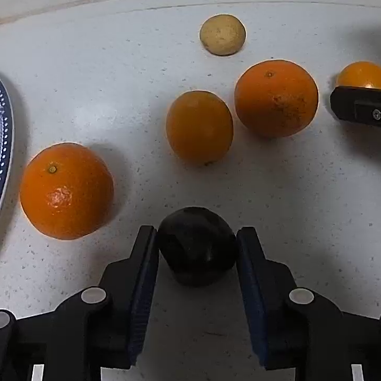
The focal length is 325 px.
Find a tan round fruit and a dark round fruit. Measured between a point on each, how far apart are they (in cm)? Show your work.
Tan round fruit: pixel (223, 34), depth ≈ 18.4 cm
Dark round fruit: pixel (197, 245), depth ≈ 10.7 cm
Gap across the image ≈ 10.3 cm
Depth gap = 18.4 − 10.7 = 7.7 cm
Straight-line distance = √(gap across the image² + depth gap²) = √(10.3² + 7.7²) = 12.9 cm
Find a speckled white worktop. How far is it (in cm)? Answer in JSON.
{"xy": [306, 270], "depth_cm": 12.4}
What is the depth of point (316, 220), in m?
0.138
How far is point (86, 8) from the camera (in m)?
0.238
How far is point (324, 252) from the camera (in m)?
0.129
